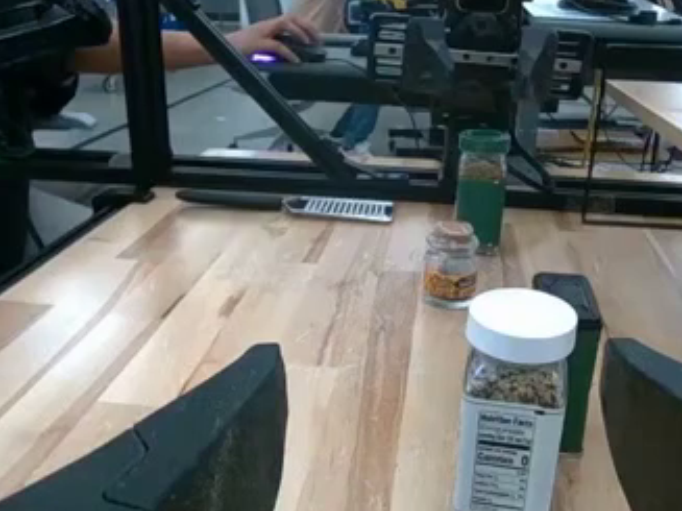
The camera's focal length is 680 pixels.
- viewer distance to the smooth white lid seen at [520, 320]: 273 mm
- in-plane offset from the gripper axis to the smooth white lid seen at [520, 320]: 42 mm right; 64 mm down
